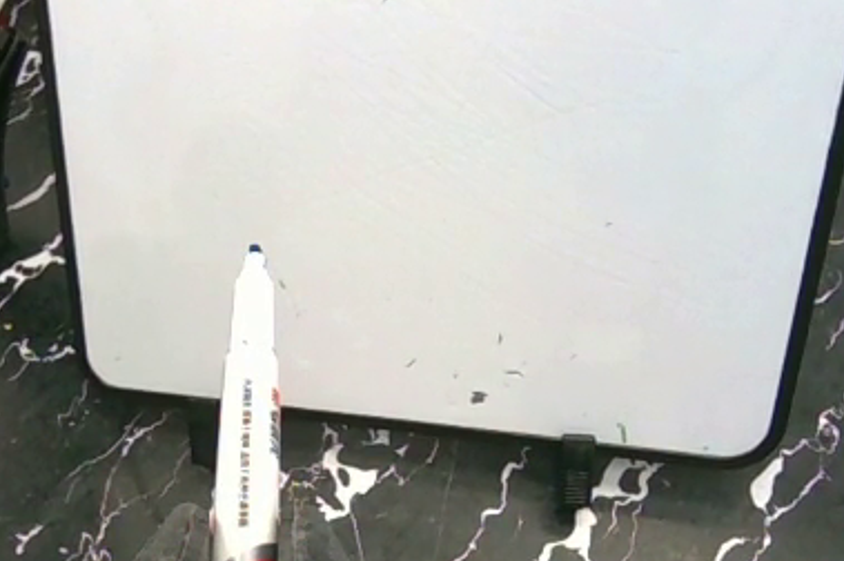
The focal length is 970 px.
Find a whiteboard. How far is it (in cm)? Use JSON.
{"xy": [473, 85], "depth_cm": 34.4}
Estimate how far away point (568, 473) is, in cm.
38.9
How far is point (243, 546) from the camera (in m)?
0.139
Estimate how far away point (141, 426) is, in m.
0.462
